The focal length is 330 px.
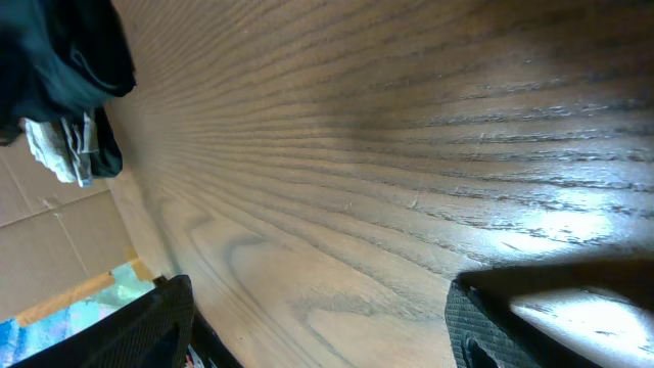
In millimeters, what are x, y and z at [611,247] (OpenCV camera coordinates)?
(55, 12, 62)

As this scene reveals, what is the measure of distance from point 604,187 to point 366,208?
2.54 inches

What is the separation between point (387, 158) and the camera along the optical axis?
0.319 feet

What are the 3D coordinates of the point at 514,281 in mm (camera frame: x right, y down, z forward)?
(46, 24, 80)

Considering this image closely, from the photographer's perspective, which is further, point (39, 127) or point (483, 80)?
point (39, 127)

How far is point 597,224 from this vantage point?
63 mm

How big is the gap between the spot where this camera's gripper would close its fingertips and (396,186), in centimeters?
4.0

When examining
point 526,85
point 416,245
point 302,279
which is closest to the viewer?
point 526,85

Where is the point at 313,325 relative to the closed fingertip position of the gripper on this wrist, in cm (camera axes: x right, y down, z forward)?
(-0.6, 4.4, 8.7)

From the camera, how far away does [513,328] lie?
6.7cm

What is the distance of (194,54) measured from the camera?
0.173 metres

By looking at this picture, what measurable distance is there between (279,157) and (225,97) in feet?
0.155

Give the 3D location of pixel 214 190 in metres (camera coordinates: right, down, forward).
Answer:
(-0.075, 0.006, 0.226)

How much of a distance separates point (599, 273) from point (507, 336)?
0.072 ft

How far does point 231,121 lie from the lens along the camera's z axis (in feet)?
0.552

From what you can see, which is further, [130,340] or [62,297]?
[62,297]

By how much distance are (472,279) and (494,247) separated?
0.044 feet

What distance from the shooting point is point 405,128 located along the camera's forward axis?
3.49 inches

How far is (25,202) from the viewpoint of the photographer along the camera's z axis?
0.793 metres

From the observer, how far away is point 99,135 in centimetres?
48.2

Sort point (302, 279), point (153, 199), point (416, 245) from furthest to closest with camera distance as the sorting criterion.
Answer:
1. point (153, 199)
2. point (302, 279)
3. point (416, 245)

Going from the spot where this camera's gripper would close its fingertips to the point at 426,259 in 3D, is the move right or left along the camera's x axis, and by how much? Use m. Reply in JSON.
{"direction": "right", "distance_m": 0.031}

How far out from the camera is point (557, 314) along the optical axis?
0.075 metres

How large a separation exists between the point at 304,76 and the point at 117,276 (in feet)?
3.444

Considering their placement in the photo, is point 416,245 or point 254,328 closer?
point 416,245

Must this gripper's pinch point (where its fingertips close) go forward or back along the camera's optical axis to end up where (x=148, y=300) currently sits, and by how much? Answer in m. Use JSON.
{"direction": "back", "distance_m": 0.019}

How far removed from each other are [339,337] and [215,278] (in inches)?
7.65
